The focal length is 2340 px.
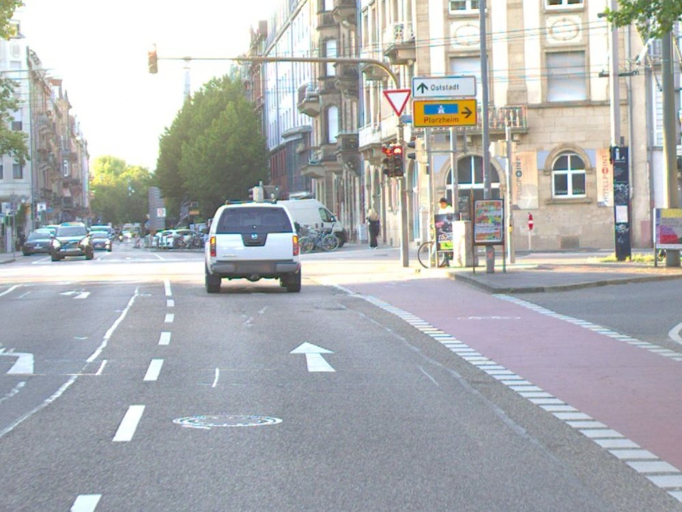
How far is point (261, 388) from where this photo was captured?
19.7 metres

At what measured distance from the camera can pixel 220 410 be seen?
57.4ft

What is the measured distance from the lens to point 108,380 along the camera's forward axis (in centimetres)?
2054

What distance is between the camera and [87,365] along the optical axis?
74.2 ft

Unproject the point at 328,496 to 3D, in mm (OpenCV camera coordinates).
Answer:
(-67, 1257, 12340)

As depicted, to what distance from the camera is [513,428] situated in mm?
16033

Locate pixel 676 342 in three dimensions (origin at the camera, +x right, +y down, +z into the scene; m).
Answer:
(3.79, 0.97, 26.33)

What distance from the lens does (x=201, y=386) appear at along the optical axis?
19.7m

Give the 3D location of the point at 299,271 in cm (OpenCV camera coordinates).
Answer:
(-83, 31, 4699)

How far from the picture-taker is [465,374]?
844 inches

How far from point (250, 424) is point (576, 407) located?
2.82 metres

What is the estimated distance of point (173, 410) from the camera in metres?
17.5

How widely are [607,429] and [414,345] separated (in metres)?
10.1

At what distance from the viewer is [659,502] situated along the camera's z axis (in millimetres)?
12057
